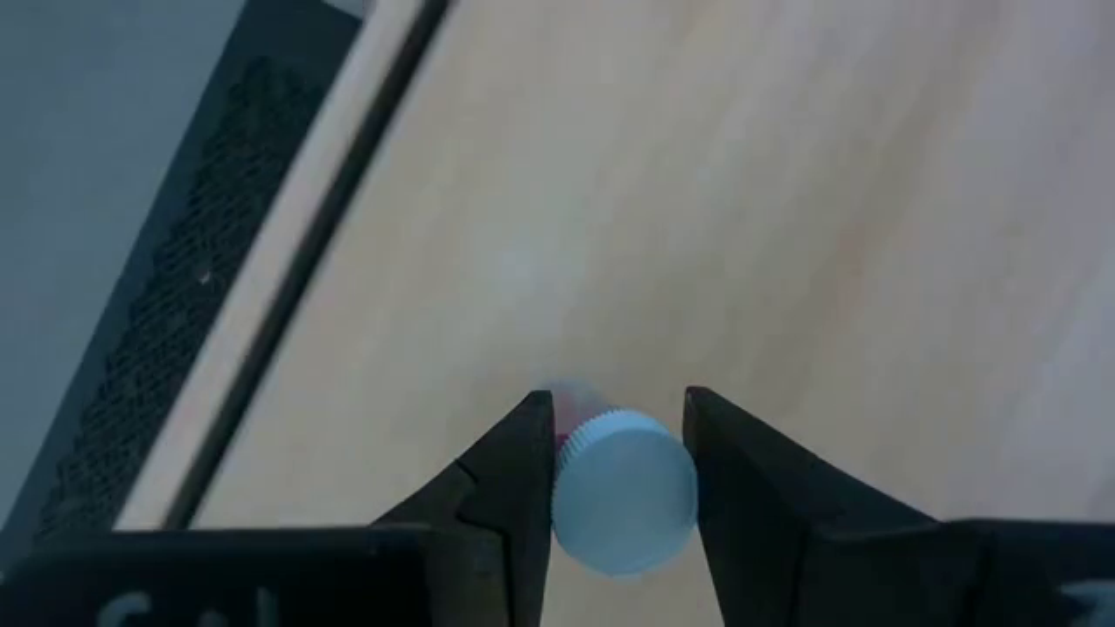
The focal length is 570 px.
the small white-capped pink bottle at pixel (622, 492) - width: 2.3 centimeters
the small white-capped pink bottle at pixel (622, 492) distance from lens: 9.3 centimeters
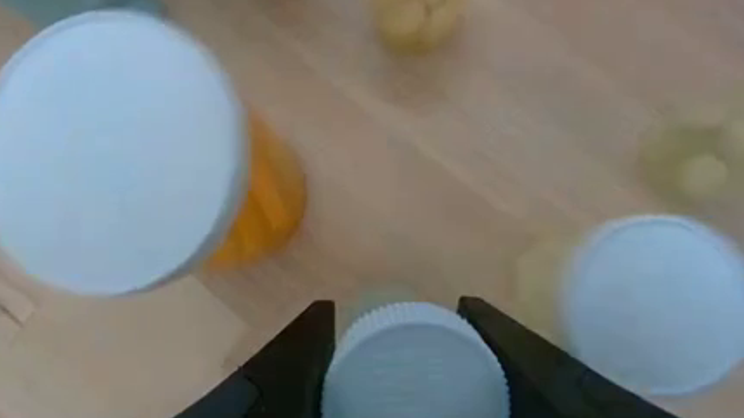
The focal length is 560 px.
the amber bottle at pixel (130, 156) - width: 4.4 centimeters
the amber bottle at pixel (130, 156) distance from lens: 8.7 centimeters
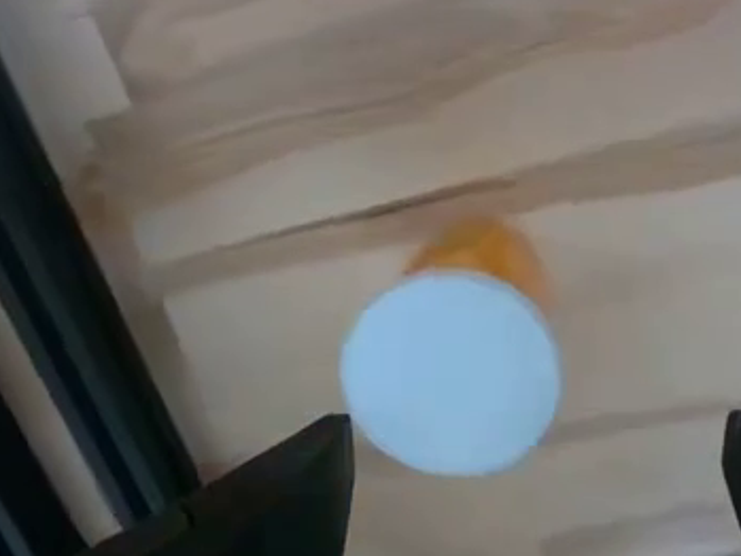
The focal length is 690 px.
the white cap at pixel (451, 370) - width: 4.6 centimeters
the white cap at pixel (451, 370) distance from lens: 14.2 centimeters
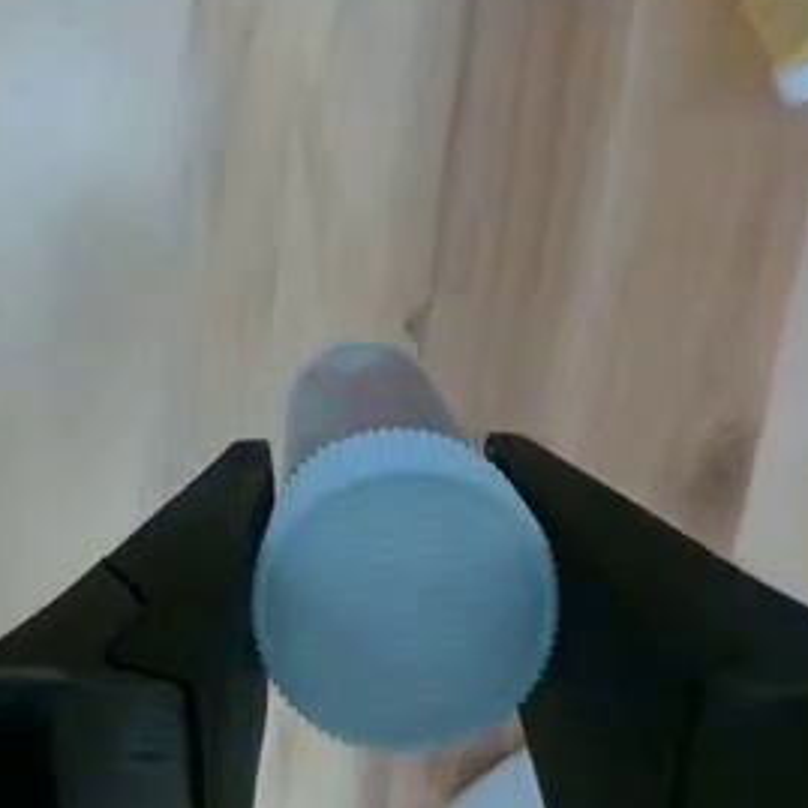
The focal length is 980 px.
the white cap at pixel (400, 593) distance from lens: 7.6 centimeters
